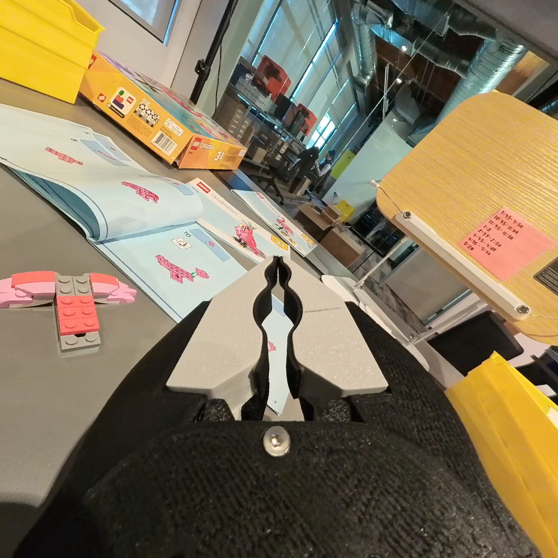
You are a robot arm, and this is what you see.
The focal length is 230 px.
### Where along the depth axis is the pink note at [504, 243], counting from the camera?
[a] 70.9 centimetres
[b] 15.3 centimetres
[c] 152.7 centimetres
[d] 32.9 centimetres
d

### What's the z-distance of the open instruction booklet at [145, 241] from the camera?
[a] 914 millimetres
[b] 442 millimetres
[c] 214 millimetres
c

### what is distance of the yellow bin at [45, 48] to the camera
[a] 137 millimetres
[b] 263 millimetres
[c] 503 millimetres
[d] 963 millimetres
b

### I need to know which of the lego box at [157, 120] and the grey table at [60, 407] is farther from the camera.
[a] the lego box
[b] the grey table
a

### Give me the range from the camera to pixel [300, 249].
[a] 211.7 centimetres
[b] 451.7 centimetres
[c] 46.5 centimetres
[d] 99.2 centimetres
c

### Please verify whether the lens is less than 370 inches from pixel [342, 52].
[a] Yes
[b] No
a

